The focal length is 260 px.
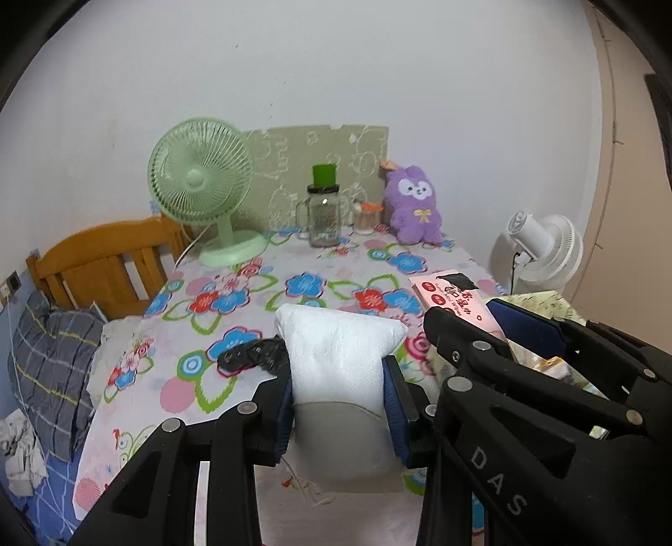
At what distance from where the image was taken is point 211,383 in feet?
0.931

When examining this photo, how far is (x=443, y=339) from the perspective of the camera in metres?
0.102

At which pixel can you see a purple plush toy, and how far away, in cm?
(416, 206), 57.3 cm

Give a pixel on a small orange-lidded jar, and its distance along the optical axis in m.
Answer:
(370, 219), 0.626 m

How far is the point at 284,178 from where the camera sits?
0.612 meters

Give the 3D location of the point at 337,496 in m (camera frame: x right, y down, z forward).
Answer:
(-0.001, 0.183, 0.181)

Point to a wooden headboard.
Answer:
[105,261]

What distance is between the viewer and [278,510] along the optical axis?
0.546 ft

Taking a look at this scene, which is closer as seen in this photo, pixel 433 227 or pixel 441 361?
pixel 441 361

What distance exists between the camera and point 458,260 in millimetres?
537

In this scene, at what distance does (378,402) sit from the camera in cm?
9.4

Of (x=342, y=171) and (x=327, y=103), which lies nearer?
(x=327, y=103)

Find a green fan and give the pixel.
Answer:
(202,185)

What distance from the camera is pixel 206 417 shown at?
0.243 m

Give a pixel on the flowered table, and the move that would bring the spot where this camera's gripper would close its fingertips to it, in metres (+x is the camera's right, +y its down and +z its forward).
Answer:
(252, 294), offset (-0.152, -0.033, 0.308)

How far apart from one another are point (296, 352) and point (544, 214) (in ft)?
3.688

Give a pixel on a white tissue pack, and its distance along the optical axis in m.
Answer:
[338,357], 0.099 m

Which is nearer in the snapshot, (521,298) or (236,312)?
(521,298)

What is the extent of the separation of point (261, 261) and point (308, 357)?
0.478 metres

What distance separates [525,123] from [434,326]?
0.928 meters

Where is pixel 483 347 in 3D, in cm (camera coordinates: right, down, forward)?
(4.9, 1.9, 7.8)

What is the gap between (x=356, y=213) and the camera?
2.042 feet

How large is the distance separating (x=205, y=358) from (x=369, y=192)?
572 mm
